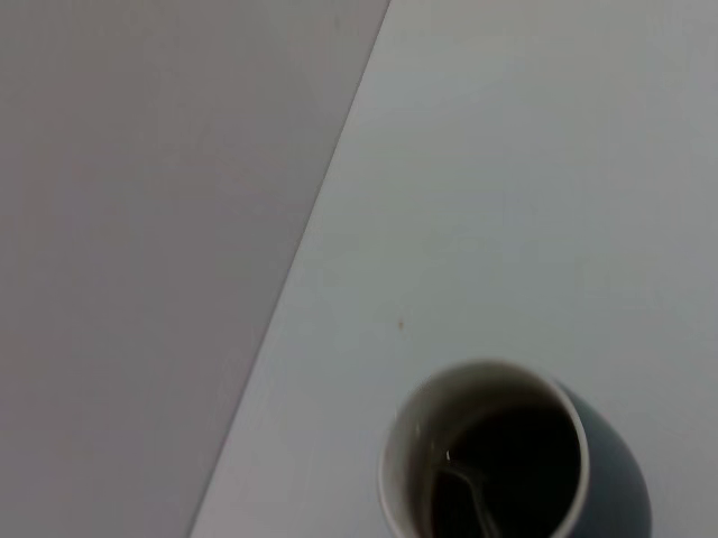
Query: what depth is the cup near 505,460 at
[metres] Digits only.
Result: 0.307
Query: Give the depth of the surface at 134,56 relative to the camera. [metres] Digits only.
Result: 0.374
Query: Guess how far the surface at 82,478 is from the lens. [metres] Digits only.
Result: 0.353
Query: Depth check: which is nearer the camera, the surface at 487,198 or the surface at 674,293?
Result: surface at 674,293
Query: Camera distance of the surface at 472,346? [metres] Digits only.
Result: 0.367
